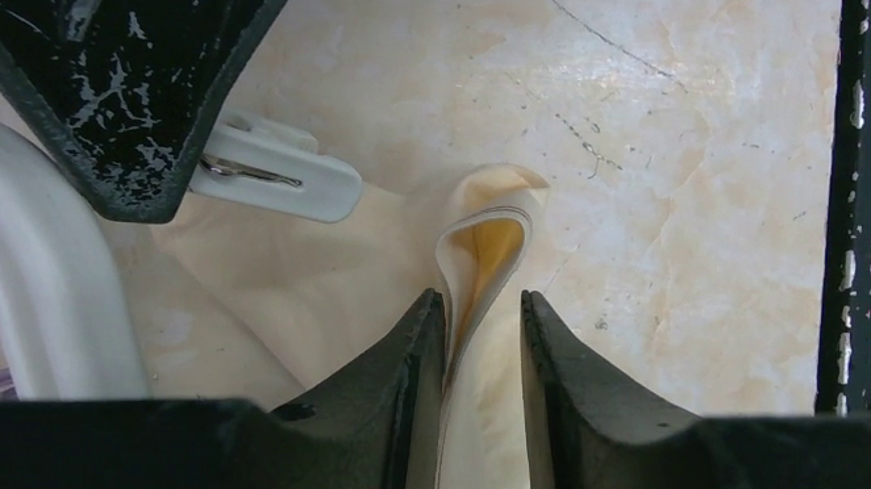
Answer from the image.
If I flick the white clip at [276, 174] sideways toward whichever left-or-right border of the image is closest, does it go right or left?
Answer: left
Packing a shelf left to right in the order shown in the photo, does the underwear at [487, 246] go in before or after the white clip at [276, 174]?
Answer: after
